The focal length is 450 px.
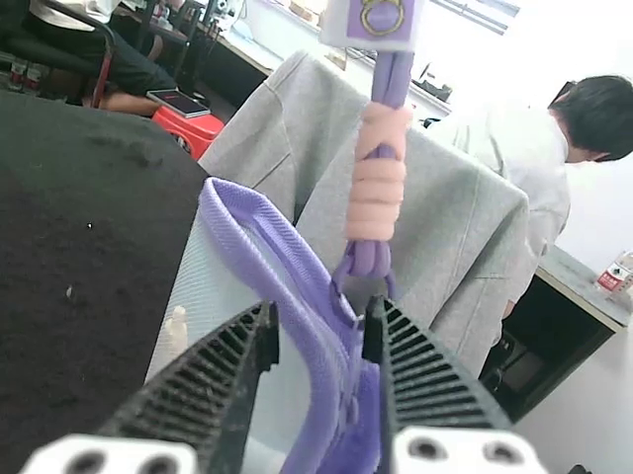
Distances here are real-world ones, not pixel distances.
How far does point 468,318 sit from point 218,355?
550 mm

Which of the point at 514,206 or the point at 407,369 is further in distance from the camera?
the point at 514,206

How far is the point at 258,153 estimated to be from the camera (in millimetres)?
710

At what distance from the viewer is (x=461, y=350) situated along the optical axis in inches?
23.84

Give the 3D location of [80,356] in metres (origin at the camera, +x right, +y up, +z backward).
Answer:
(-0.165, -0.090, -0.323)

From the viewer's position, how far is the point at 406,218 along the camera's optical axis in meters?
0.623

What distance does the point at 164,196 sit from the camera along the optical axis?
55.5cm

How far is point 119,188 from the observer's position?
52.2 cm

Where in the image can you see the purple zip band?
[288, 286]

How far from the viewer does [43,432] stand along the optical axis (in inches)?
10.64

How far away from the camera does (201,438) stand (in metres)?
0.084

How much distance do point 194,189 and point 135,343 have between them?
29.2 centimetres

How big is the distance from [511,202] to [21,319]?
53.7 centimetres

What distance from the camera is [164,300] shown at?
0.408m

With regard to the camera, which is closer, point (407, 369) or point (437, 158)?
point (407, 369)

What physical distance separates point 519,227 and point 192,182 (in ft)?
1.438

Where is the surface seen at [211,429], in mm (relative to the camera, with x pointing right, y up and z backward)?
(-19, -38, -86)

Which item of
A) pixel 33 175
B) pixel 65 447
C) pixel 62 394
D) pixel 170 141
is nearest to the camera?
pixel 65 447
